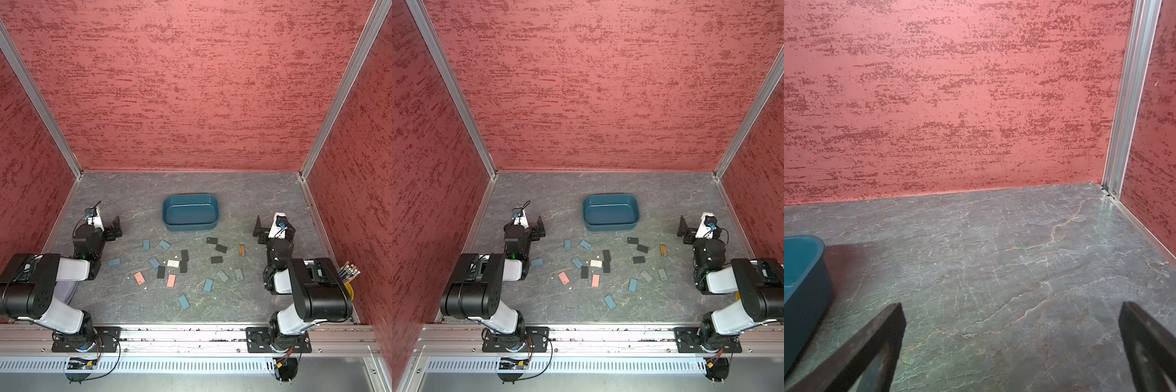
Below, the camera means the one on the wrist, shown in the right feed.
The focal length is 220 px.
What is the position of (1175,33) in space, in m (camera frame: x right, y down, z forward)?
(0.306, -0.237, 0.299)

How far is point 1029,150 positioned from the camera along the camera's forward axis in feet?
1.557

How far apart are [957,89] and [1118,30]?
12.58 inches

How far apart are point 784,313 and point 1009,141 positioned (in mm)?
397

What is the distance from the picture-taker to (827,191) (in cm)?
54.0

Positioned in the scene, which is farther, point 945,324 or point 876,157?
point 876,157

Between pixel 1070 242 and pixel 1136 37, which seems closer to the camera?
pixel 1070 242

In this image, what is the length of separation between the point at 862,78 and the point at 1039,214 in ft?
1.290

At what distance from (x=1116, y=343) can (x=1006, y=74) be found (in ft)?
1.365

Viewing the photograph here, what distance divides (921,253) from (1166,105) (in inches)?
18.09

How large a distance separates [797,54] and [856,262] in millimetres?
346

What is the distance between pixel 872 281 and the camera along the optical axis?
1.028ft

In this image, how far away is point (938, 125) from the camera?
45.8cm

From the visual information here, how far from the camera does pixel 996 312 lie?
0.822 feet

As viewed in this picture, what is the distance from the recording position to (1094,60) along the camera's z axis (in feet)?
1.288

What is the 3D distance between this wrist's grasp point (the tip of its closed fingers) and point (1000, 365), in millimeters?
149

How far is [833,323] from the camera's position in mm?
270

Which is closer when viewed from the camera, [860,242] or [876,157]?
[860,242]

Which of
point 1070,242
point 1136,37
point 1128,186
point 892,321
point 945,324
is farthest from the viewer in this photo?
point 1128,186

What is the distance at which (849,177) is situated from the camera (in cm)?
52.1

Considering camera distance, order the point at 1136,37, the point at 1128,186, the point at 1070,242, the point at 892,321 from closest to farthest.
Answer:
the point at 892,321 < the point at 1070,242 < the point at 1136,37 < the point at 1128,186

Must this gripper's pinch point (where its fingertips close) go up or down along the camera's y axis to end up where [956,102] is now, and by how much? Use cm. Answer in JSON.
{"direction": "up", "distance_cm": 21.9}

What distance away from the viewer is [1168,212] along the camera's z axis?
13.51 inches

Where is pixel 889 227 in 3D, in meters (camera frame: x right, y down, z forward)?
(-0.154, 0.052, 0.413)

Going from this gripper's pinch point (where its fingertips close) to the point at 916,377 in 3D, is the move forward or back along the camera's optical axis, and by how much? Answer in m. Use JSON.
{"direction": "forward", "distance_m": 0.116}

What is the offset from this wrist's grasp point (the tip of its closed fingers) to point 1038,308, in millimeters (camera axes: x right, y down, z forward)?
(53, 71, 151)

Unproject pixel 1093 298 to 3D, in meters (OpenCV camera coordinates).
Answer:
(0.135, 0.113, 0.245)
